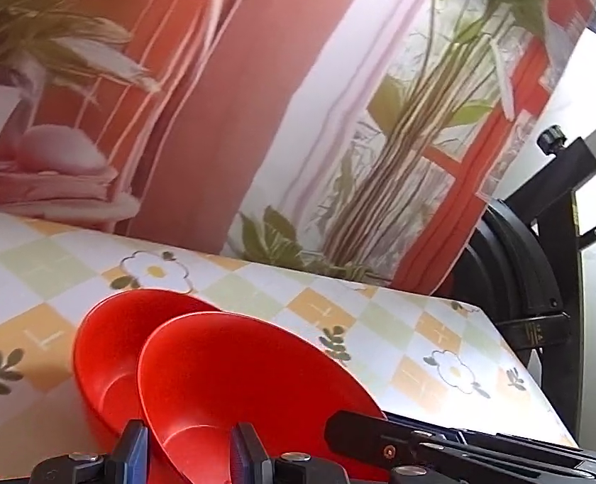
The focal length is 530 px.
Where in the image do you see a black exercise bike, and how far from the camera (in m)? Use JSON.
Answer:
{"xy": [545, 268], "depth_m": 0.826}

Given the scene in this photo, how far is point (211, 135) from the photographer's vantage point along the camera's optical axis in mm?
539

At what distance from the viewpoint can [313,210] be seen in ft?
2.19

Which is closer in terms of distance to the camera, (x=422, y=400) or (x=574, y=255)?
(x=422, y=400)

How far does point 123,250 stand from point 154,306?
0.483 feet

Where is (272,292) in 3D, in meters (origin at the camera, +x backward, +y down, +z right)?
(-0.478, 0.045, -0.023)

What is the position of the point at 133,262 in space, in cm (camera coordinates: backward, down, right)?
(-41.3, 1.5, -13.1)

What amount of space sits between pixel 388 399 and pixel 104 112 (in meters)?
0.36

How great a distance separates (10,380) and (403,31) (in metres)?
0.51

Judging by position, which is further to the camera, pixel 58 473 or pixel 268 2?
pixel 268 2

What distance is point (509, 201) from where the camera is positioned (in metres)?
0.90

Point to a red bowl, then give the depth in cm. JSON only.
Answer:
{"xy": [255, 396], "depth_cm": 22.4}

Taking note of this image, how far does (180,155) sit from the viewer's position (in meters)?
0.54

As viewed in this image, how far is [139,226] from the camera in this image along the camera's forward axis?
56.9cm

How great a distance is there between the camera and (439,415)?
45.5 centimetres

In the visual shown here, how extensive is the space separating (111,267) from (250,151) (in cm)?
23.4

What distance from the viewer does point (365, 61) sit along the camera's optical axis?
1.829ft

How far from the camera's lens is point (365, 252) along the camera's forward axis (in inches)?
29.68

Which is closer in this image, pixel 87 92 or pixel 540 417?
pixel 87 92
